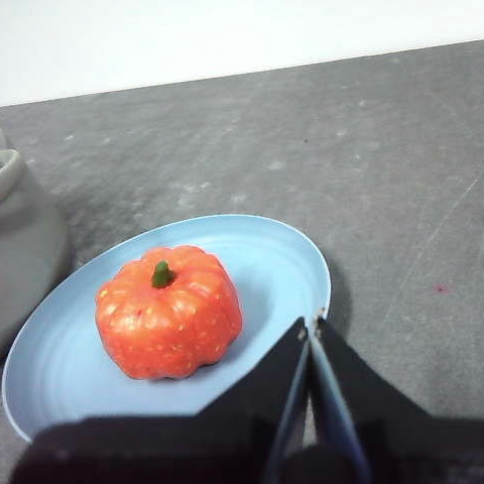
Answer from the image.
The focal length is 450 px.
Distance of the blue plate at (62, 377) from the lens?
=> Approximately 28.1 centimeters.
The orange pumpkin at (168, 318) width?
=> Roughly 7.5 centimeters.
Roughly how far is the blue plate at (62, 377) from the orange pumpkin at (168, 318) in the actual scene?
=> ~10.2 centimeters
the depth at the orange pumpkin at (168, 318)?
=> It's roughly 23.6 centimeters from the lens.
